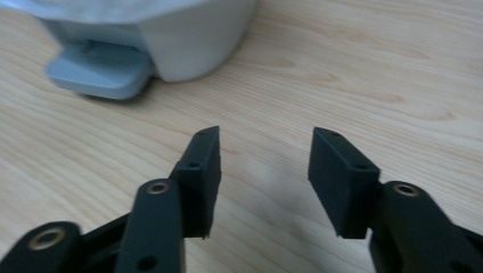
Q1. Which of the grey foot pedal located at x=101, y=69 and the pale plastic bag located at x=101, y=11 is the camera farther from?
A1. The grey foot pedal.

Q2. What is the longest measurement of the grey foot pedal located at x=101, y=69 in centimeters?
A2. 7 cm.

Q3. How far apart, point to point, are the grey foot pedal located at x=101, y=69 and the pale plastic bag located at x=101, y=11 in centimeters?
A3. 4 cm.

